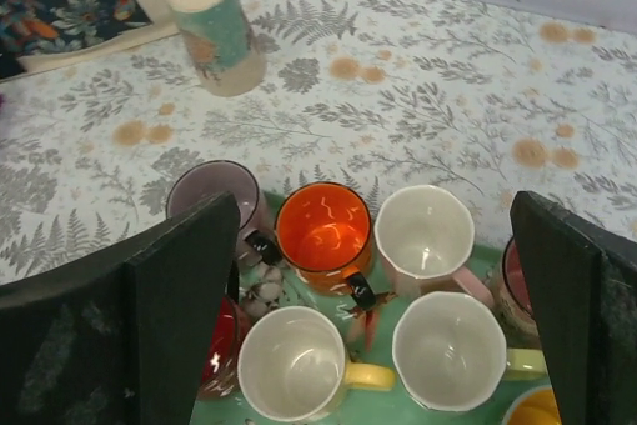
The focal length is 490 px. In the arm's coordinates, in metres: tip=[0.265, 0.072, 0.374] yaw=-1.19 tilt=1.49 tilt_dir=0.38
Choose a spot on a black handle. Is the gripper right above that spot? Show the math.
Black handle: pixel (260, 243)
Where the gripper would land: (395, 374)
Error right in the image ≈ -0.121 m
Error up in the image ≈ 0.115 m
Image right, in the arm's axes = (cos(yaw), sin(yaw)) = (cos(-1.19), sin(-1.19)) = (0.372, -0.928)
Image up, in the arm's axes = (-sin(yaw), cos(yaw)) = (0.928, 0.372)
Move = error right × image right + error up × image up = -0.121 × (0.372, -0.928) + 0.115 × (0.928, 0.372) = (0.062, 0.155) m
New position = tip + move = (0.265, 0.072) + (0.062, 0.155) = (0.327, 0.227) m
Distance to move = √(0.062² + 0.155²) = 0.167 m
Lined up (within 0.02 m)? 0.167 ≥ 0.02, so no
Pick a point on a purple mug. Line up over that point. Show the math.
Purple mug: pixel (212, 178)
Where the gripper would land: (395, 374)
Error right in the image ≈ -0.176 m
Error up in the image ≈ 0.184 m
Image right, in the arm's axes = (cos(yaw), sin(yaw)) = (cos(-1.19), sin(-1.19)) = (0.372, -0.928)
Image up, in the arm's axes = (-sin(yaw), cos(yaw)) = (0.928, 0.372)
Move = error right × image right + error up × image up = -0.176 × (0.372, -0.928) + 0.184 × (0.928, 0.372) = (0.105, 0.232) m
New position = tip + move = (0.265, 0.072) + (0.105, 0.232) = (0.370, 0.304) m
Distance to move = √(0.105² + 0.232²) = 0.255 m
Lined up before moving (within 0.02 m)? 0.255 ≥ 0.02, so no
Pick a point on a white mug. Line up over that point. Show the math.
White mug: pixel (424, 224)
Where the gripper would land: (395, 374)
Error right in the image ≈ 0.028 m
Error up in the image ≈ 0.124 m
Image right, in the arm's axes = (cos(yaw), sin(yaw)) = (cos(-1.19), sin(-1.19)) = (0.372, -0.928)
Image up, in the arm's axes = (-sin(yaw), cos(yaw)) = (0.928, 0.372)
Move = error right × image right + error up × image up = 0.028 × (0.372, -0.928) + 0.124 × (0.928, 0.372) = (0.125, 0.020) m
New position = tip + move = (0.265, 0.072) + (0.125, 0.020) = (0.390, 0.092) m
Distance to move = √(0.125² + 0.020²) = 0.127 m
Lined up before moving (within 0.02 m)? 0.127 ≥ 0.02, so no
